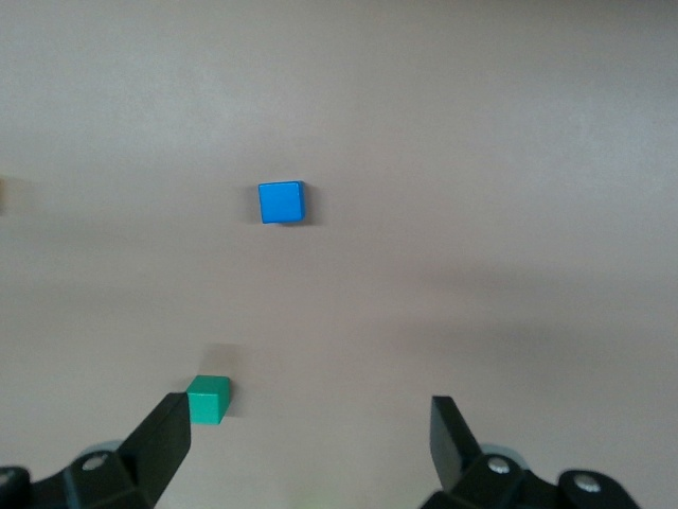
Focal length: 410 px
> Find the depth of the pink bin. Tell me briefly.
The camera can't see the pink bin from here.
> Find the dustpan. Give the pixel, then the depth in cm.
I can't find the dustpan in this picture.
> Where in the image can you see the blue block?
283,203
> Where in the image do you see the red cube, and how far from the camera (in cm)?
I don't see a red cube.
